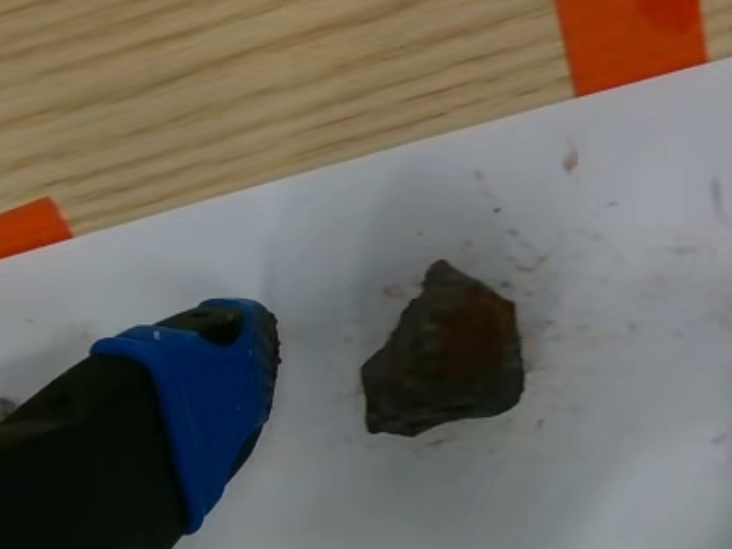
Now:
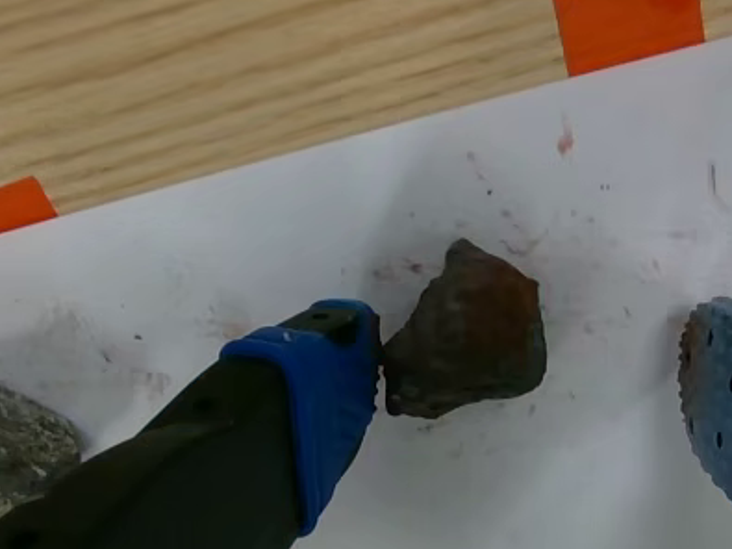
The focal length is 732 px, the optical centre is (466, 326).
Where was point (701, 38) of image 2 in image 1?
[704, 58]
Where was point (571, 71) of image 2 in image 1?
[577, 91]
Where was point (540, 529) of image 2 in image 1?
[548, 542]
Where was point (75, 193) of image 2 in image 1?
[90, 213]
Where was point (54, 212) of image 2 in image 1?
[69, 233]
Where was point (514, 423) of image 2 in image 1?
[522, 437]
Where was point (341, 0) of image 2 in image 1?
[351, 24]
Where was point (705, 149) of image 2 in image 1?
[709, 166]
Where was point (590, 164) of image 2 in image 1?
[595, 181]
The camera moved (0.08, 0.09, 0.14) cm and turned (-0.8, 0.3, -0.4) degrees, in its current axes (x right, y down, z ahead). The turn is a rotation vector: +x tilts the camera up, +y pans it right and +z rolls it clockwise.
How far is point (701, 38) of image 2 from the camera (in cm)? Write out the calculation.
Match in image 1: (704, 58)
Lens distortion: small
Corrected for the turn = (704, 58) rotated by (0.8, -0.3, 0.4) degrees = (703, 48)
Shift in y = 48 - 38 = 10 px
Pixels from centre = 48 - 326 = -278 px
Depth = (focal length * move down - pixels from centre * move ahead) / shift = (732 * 0.09 - (-278) * 0.14) / 10 = (65.88 - (-38.92)) / 10 = 104.8 / 10 = 10.5 cm
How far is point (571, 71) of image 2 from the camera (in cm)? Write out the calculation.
Match in image 1: (577, 91)
Lens distortion: small
Corrected for the turn = (577, 91) rotated by (0.8, -0.3, 0.4) degrees = (575, 81)
Shift in y = 81 - 71 = 10 px
Pixels from centre = 81 - 326 = -245 px
Depth = (focal length * move down - pixels from centre * move ahead) / shift = (732 * 0.09 - (-245) * 0.14) / 10 = (65.88 - (-34.3)) / 10 = 100.18 / 10 = 10.0 cm
